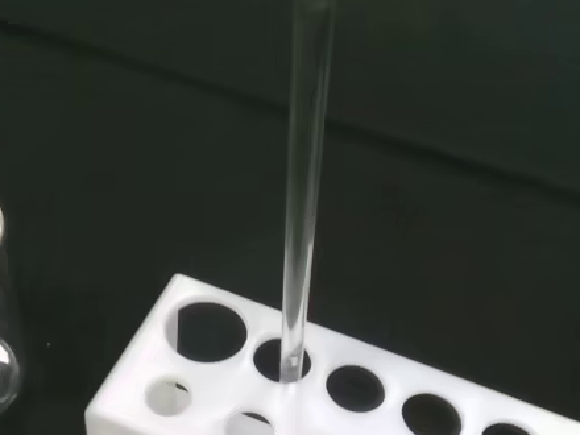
(1) Work out how far point (x=559, y=406) is from the camera's viewpoint.
Solution: 0.396 metres
(2) Tell me: point (x=59, y=46) or point (x=284, y=413), which is nearer the camera?
Solution: point (x=284, y=413)
(3) Which sits in front relative to the camera, point (x=452, y=45) or point (x=415, y=353)?
Solution: point (x=415, y=353)
